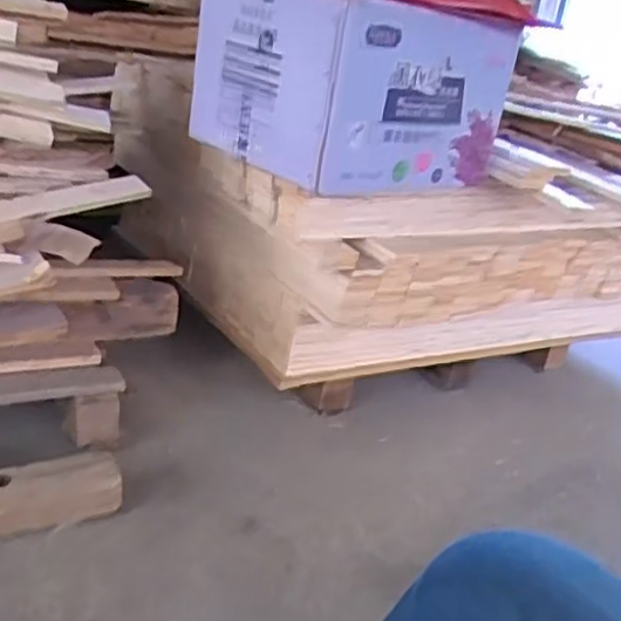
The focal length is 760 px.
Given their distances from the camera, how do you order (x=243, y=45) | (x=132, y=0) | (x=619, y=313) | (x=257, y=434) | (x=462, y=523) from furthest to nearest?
1. (x=132, y=0)
2. (x=619, y=313)
3. (x=257, y=434)
4. (x=462, y=523)
5. (x=243, y=45)

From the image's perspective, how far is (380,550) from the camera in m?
1.308

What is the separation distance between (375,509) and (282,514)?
17.3 centimetres

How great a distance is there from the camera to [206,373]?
1745 mm

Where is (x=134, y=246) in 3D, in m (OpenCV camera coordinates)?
(-0.473, -0.171, 2.028)

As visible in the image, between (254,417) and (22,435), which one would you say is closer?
(22,435)

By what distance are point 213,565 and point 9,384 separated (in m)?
0.490

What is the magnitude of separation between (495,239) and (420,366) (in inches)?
12.98

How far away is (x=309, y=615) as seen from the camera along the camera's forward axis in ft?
3.886

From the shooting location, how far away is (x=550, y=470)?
1.676 metres

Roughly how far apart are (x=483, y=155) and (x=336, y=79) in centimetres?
45.4

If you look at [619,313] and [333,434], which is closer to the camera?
[333,434]

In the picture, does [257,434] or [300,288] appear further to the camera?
[257,434]

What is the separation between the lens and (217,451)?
4.864 feet

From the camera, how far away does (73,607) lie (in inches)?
42.24

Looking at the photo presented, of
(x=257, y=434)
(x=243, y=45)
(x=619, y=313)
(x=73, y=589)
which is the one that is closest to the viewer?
(x=73, y=589)

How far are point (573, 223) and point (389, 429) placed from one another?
64.5 cm

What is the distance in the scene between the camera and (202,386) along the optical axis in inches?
69.21

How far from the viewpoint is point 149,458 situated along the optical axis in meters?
1.388

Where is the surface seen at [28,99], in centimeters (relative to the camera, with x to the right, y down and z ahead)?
(-46.8, -35.1, 126.2)

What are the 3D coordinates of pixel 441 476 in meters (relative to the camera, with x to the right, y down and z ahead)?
(0.269, 0.342, 1.553)

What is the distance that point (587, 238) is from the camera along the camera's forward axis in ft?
5.738

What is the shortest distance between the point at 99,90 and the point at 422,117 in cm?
63.1
